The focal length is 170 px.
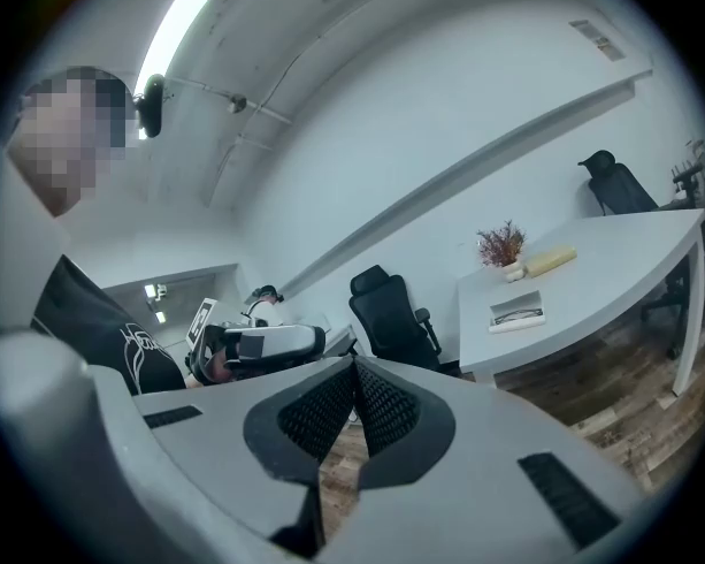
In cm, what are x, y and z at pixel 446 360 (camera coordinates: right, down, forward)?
(85.3, 72.6, 139.6)

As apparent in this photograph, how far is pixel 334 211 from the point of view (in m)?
1.477

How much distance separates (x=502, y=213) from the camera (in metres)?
0.934

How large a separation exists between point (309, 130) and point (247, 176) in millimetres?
1227

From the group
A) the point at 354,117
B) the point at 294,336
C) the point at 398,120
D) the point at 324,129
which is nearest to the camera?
the point at 294,336

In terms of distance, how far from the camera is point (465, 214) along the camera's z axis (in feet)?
3.521

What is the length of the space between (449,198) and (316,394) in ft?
4.703

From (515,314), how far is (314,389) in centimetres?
60.7

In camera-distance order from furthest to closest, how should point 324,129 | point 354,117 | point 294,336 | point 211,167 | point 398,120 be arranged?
point 211,167 > point 324,129 > point 354,117 > point 398,120 > point 294,336

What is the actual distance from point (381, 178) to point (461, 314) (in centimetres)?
110.3

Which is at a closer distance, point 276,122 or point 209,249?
point 276,122

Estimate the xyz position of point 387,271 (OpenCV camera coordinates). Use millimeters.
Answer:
(301, -95, 1493)

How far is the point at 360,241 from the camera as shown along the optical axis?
1.561 metres

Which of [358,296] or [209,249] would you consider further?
[209,249]

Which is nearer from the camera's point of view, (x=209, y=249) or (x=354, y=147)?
(x=354, y=147)

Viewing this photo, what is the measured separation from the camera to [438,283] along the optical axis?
129.0 cm

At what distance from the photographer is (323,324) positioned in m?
1.944

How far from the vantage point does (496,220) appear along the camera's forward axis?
968 millimetres

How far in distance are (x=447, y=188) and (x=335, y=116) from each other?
122.8 centimetres

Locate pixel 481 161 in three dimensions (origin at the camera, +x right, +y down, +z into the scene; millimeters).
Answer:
(929, -861, 913)

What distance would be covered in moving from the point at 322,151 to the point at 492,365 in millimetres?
1899

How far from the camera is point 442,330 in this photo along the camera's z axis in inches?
53.63

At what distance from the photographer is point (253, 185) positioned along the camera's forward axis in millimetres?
2015
